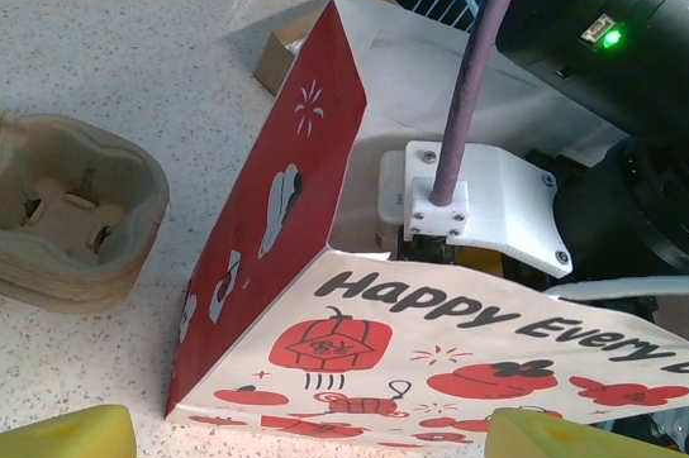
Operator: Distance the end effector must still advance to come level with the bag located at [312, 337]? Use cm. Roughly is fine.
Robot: 8 cm
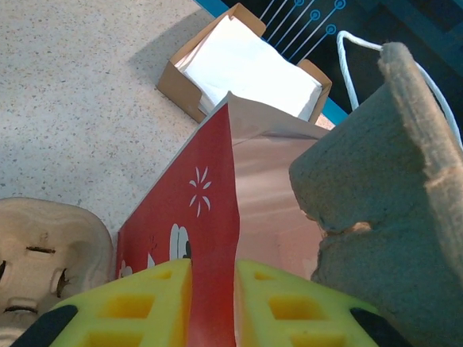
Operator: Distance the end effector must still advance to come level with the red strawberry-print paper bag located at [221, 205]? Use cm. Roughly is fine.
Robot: 2 cm
